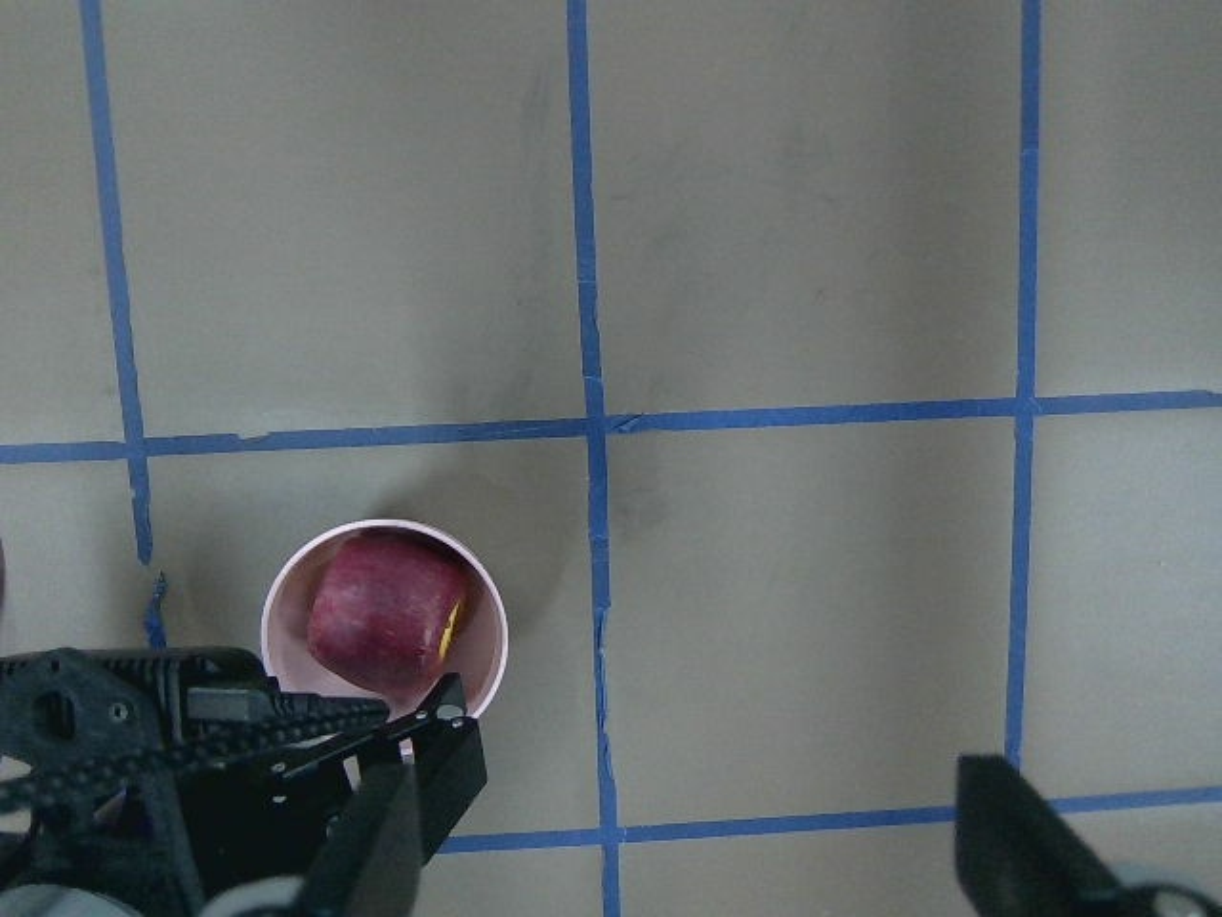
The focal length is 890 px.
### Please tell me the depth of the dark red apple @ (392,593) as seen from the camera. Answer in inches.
16.4 in

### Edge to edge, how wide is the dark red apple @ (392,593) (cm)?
6.5 cm

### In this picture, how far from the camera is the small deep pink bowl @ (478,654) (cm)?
44.3 cm

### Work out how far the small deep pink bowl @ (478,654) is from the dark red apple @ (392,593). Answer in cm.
5.7 cm

